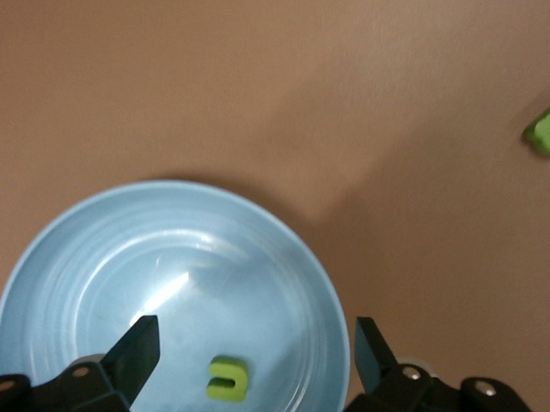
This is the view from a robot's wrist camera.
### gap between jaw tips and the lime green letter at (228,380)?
Approximately 62 mm.

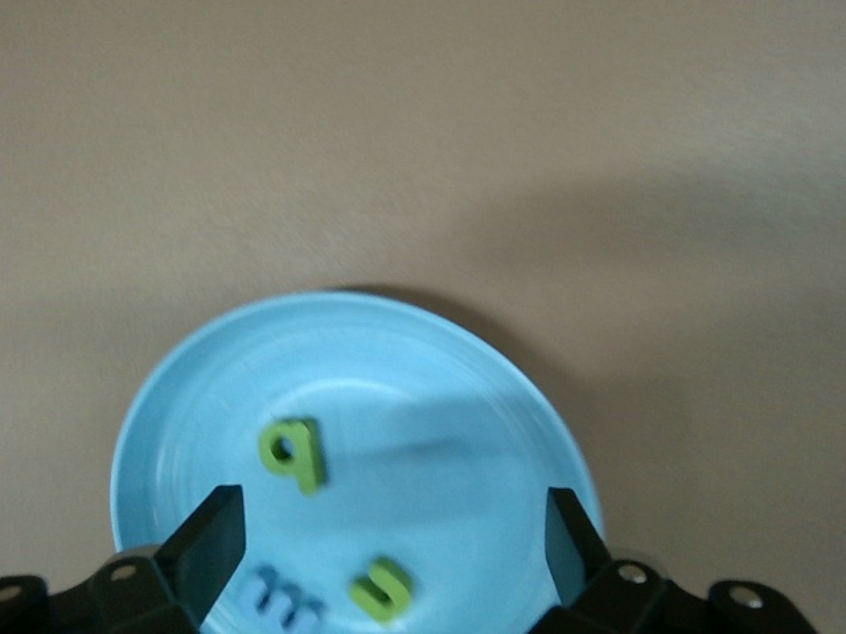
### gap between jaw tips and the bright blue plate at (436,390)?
Approximately 57 mm.

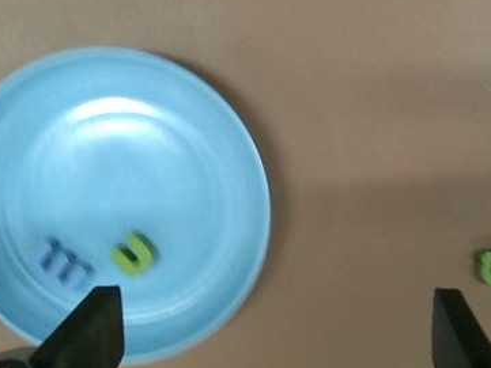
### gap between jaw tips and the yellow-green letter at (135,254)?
Approximately 213 mm.

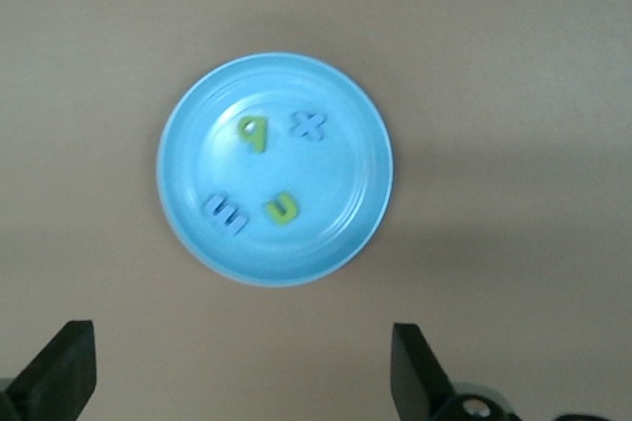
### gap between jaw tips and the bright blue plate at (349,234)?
Approximately 289 mm.

